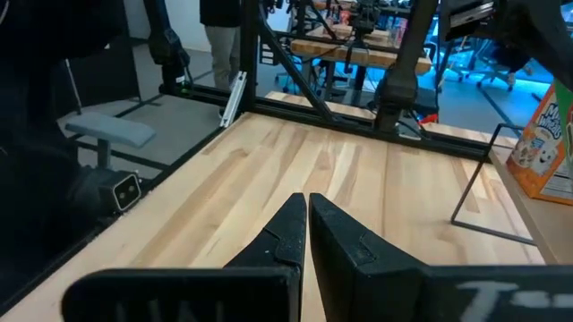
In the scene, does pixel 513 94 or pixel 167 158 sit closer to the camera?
pixel 167 158

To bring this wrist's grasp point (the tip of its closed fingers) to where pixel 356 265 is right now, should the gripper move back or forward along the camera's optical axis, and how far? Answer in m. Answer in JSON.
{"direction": "back", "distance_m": 0.051}

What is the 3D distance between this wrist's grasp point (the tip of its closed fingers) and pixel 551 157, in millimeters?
310

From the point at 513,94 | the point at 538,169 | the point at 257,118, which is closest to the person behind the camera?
the point at 538,169

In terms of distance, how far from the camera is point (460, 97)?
3648 millimetres

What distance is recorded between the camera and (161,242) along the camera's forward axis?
39.8 cm

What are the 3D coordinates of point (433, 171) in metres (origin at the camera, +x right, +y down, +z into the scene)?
(0.314, 0.027, 0.612)

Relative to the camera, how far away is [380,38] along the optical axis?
1.860 metres

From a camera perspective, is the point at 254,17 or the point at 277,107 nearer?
the point at 254,17

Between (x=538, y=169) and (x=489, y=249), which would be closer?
(x=538, y=169)

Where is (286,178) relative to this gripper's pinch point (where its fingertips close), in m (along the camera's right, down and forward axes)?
(-0.007, 0.019, 0.438)

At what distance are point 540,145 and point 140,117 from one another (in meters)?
2.784

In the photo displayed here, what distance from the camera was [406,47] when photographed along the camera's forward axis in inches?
23.01

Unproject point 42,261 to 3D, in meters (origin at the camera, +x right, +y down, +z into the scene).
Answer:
(-0.322, 0.137, 0.382)

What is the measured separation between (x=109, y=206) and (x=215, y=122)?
363mm

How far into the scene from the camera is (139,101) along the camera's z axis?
2874 mm

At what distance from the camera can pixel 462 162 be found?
2.153 feet

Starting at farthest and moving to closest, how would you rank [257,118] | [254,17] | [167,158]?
[167,158] → [257,118] → [254,17]

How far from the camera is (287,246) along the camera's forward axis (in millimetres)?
66

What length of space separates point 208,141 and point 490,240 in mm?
553

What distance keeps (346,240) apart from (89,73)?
3078 millimetres

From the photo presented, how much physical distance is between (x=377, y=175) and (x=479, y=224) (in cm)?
18.8

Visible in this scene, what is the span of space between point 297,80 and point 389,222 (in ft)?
1.379

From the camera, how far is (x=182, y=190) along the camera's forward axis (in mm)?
495

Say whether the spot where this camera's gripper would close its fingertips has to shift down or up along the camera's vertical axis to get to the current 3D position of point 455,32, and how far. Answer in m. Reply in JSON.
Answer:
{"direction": "up", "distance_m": 0.130}

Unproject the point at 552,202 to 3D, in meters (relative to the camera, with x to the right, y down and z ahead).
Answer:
(0.278, 0.046, 0.298)

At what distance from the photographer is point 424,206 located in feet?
1.673
